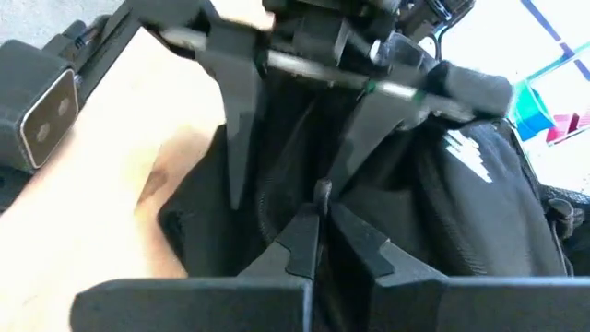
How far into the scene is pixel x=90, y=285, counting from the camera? About 15.2 cm
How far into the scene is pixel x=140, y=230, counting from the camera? About 17.7 cm
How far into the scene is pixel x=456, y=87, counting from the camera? About 12.6 cm
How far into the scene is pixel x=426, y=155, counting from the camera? About 15.7 cm
